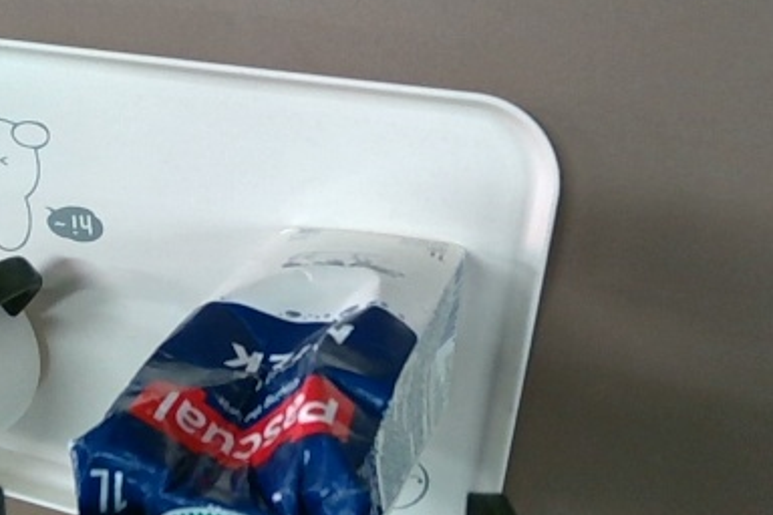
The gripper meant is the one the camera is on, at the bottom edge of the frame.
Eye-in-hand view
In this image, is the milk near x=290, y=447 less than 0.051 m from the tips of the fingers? Yes
